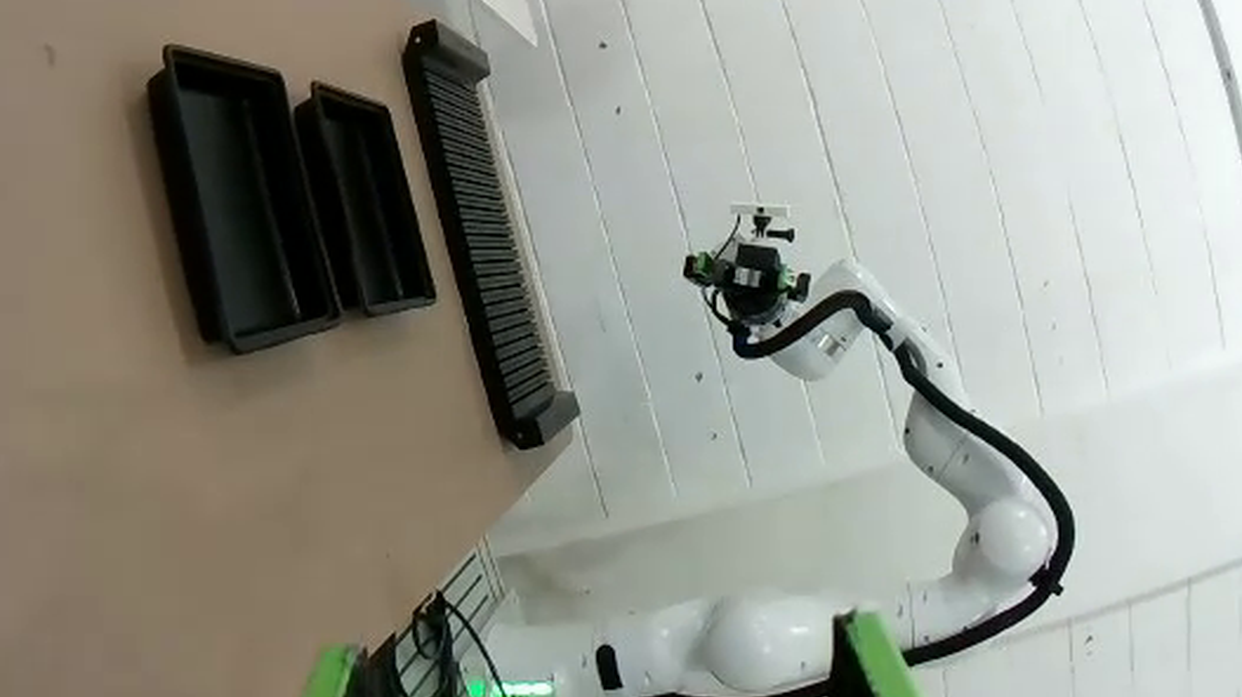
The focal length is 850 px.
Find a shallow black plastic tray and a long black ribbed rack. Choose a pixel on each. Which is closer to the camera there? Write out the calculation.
Shallow black plastic tray: at (225, 140), depth ≈ 50.8 cm
Long black ribbed rack: at (446, 64), depth ≈ 90.8 cm
Comparison: 50.8 < 90.8
Answer: shallow black plastic tray
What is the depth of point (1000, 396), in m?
1.95
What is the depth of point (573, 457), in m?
2.17
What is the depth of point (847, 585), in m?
2.02
